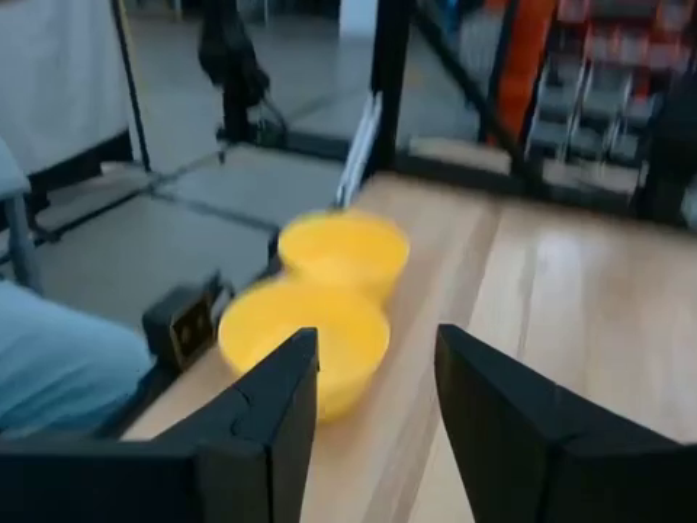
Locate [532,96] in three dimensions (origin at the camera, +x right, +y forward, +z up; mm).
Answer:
(873, 2297, 786)

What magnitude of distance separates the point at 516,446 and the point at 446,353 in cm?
2.9

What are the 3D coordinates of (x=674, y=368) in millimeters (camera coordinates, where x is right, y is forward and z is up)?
(264, 393, -87)

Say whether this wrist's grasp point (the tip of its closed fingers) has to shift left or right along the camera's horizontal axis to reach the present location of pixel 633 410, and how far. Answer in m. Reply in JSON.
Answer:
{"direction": "right", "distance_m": 0.203}

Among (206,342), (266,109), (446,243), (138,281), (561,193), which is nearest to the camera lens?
(206,342)

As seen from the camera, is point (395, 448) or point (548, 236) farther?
point (548, 236)

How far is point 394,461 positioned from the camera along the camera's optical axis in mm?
304

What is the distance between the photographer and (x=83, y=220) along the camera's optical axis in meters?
2.152

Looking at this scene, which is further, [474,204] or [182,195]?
[182,195]

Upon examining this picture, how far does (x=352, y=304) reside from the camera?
36.2cm

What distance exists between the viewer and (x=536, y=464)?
0.065 m

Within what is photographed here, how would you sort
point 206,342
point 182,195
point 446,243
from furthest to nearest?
point 182,195, point 446,243, point 206,342

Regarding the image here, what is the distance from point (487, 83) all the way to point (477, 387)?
2.726 metres

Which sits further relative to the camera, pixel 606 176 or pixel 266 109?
pixel 266 109

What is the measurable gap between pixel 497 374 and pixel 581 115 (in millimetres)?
2325

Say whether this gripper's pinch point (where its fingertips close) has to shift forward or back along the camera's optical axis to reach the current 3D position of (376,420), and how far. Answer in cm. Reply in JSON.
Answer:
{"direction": "forward", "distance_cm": 22.0}

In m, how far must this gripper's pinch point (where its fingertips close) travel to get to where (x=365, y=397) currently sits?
0.249

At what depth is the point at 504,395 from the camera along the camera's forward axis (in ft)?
0.238

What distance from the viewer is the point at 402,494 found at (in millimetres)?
285

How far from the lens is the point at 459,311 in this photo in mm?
437

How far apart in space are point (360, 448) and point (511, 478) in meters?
0.256

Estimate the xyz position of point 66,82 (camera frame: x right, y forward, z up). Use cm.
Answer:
(-124.1, 200.8, 78.8)

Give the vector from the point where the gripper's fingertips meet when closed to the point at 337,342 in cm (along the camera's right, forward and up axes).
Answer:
(-1.4, 25.8, -4.3)

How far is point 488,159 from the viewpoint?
70.8 cm

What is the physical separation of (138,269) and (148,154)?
46.50 inches

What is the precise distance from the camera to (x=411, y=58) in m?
0.615

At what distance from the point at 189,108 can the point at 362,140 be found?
327.8cm
